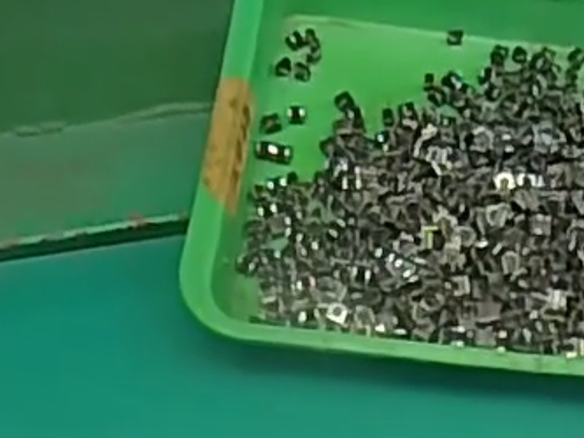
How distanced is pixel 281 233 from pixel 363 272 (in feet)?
0.110

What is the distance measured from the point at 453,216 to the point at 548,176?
0.037 m

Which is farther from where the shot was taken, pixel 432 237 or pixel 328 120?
pixel 328 120

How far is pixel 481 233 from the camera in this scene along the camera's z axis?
13.06 inches

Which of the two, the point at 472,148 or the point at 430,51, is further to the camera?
the point at 430,51

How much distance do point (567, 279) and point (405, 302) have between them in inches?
2.04

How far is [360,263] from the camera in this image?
0.338m

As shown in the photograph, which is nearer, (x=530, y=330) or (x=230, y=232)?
(x=530, y=330)

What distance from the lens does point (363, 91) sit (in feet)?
1.278

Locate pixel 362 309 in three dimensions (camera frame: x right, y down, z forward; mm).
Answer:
(23, 29, 328)

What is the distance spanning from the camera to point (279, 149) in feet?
1.221

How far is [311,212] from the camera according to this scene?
1.163 ft

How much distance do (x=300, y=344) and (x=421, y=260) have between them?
0.052 m

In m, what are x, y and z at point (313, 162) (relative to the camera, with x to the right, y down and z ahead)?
(0.008, -0.020, 0.369)

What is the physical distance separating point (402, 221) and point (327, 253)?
0.028 metres

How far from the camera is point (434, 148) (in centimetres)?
36.2

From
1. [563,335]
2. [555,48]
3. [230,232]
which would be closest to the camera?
[563,335]

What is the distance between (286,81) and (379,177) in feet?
0.204

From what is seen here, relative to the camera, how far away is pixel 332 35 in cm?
41.1

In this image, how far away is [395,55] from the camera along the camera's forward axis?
0.403 meters

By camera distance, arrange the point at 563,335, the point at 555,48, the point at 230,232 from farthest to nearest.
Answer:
the point at 555,48
the point at 230,232
the point at 563,335

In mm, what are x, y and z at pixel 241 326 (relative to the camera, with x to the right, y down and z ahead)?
(-16, 33, 317)

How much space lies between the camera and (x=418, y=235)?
13.29 inches
